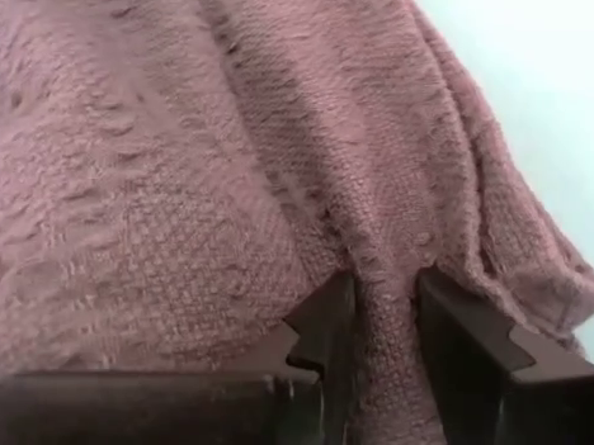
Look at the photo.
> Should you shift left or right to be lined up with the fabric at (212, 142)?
left
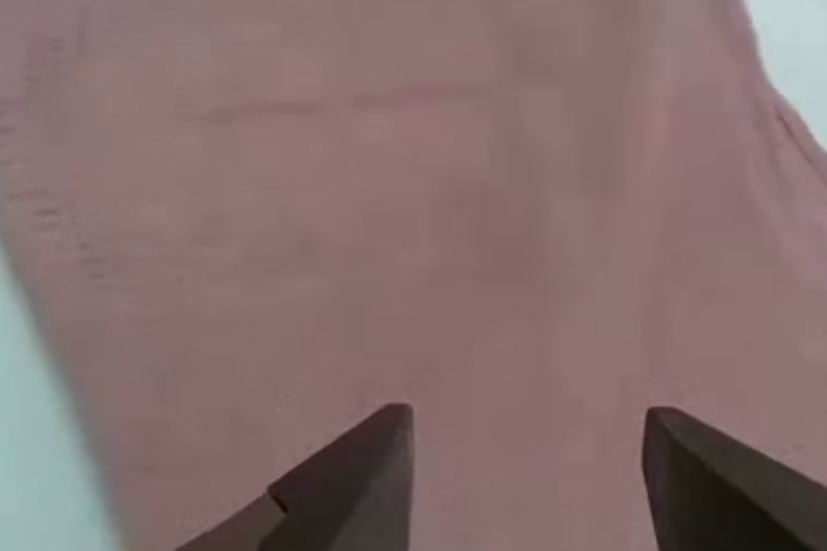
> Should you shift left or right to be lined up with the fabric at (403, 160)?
left
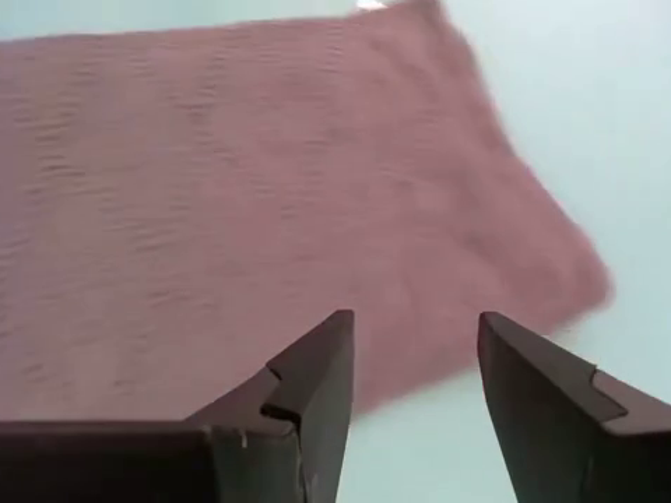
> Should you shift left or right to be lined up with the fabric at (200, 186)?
left
